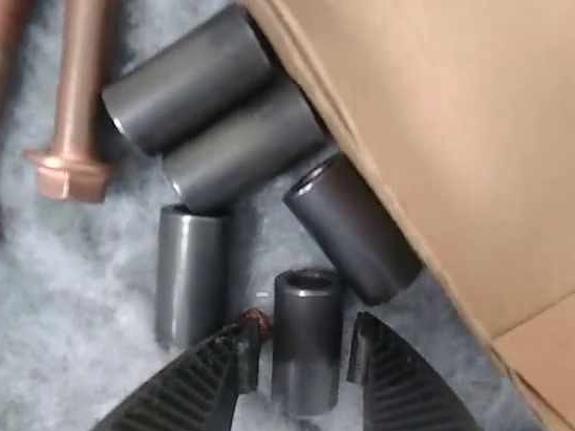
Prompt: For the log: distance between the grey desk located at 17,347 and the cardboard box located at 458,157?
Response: Approximately 12.7 centimeters

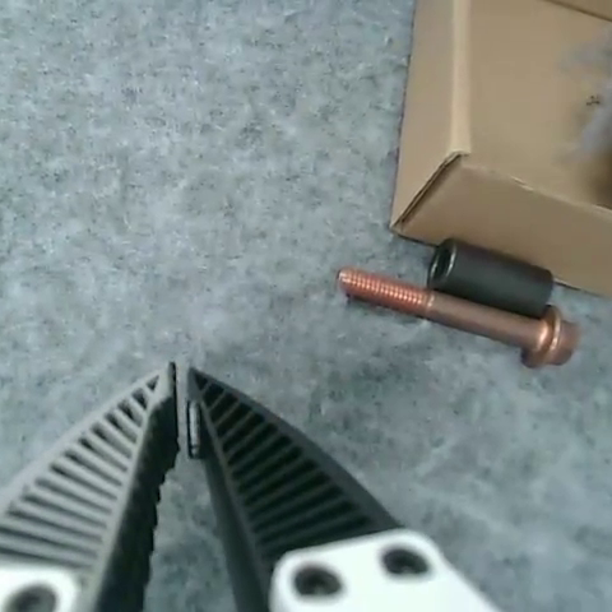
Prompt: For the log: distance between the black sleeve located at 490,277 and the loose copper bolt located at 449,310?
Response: Approximately 1.7 centimeters

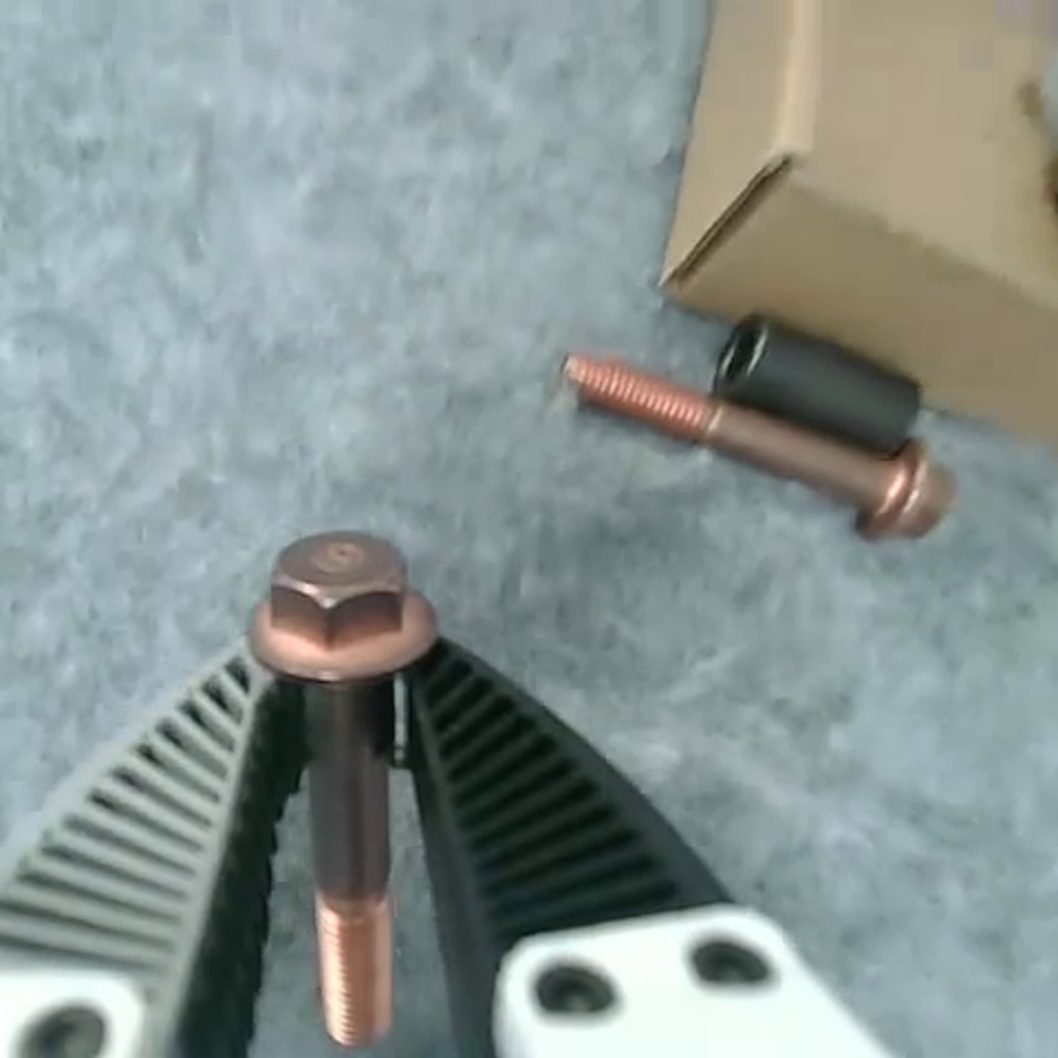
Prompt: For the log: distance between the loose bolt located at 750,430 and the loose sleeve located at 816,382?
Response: Approximately 1.4 centimeters

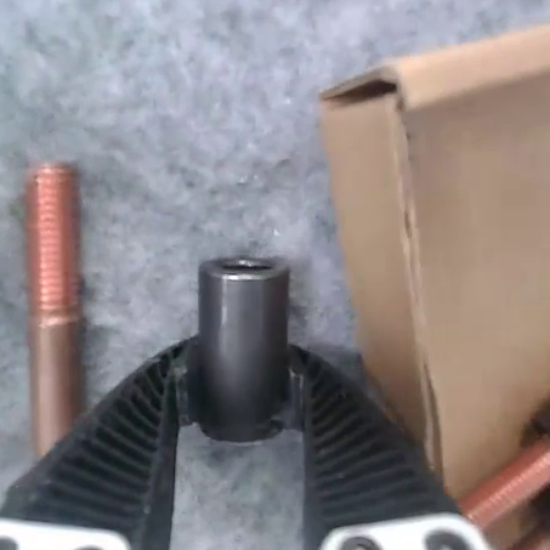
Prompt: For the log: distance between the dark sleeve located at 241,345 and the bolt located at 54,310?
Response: Approximately 4.9 centimeters

